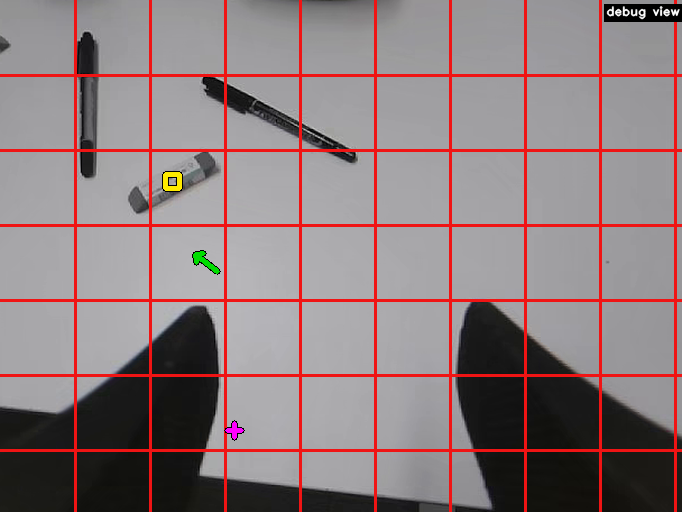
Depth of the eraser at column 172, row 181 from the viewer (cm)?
around 38.5 centimeters
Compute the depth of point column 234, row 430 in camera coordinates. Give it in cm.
around 32.5 centimeters
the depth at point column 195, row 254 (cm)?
around 37.2 centimeters
